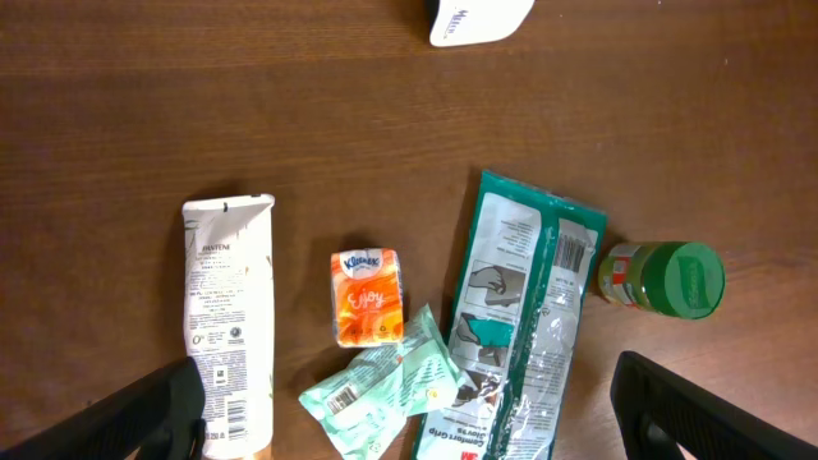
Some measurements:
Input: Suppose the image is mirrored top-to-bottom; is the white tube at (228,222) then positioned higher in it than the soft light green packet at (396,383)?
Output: no
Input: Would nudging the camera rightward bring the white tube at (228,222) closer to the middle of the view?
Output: no
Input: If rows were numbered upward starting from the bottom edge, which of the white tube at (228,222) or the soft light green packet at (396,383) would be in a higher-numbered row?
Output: the white tube
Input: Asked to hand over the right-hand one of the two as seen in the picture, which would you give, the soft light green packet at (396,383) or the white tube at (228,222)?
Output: the soft light green packet
